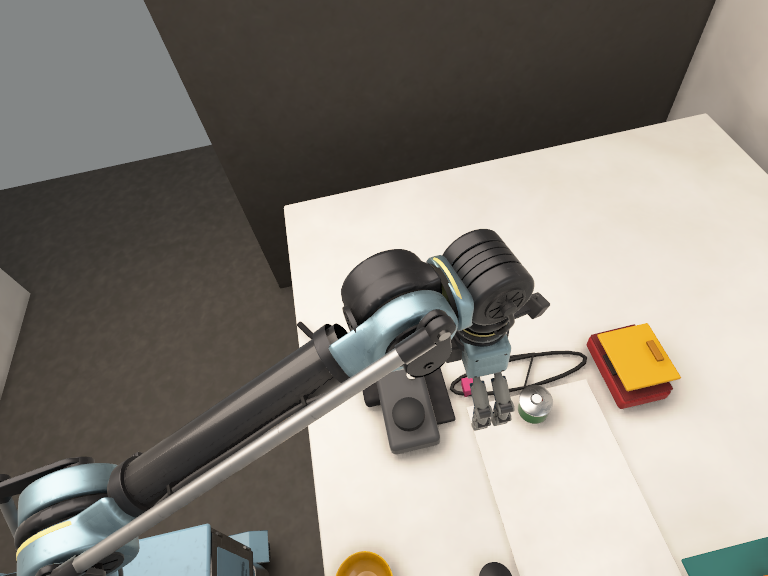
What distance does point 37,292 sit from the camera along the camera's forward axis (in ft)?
8.17

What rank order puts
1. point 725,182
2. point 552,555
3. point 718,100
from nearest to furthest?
1. point 552,555
2. point 725,182
3. point 718,100

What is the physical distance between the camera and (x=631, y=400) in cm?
105.1

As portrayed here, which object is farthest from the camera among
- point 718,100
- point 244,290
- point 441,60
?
point 244,290

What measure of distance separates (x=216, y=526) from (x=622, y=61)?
84.93 inches

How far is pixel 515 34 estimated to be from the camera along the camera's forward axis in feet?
5.16

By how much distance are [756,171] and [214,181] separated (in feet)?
8.19

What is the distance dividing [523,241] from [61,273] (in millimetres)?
2351

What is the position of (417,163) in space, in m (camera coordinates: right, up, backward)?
(0.128, 0.477, -1.907)

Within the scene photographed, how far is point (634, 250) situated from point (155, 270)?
2.15m

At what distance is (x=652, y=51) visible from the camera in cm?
172.0

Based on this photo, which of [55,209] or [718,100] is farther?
[55,209]

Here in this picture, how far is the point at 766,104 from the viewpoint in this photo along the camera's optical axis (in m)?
1.52

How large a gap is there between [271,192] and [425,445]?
3.915 ft

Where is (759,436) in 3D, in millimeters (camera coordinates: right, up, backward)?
(768, -304, -1018)

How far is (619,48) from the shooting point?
168.5 cm

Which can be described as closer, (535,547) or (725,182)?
(535,547)

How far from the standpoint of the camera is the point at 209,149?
3.02 m

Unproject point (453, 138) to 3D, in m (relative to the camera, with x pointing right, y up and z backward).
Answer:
(0.258, 0.555, -1.847)

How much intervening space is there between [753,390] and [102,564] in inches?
48.36

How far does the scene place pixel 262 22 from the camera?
139.6cm

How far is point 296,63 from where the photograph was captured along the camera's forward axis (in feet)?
4.95

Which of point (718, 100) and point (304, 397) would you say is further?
point (718, 100)
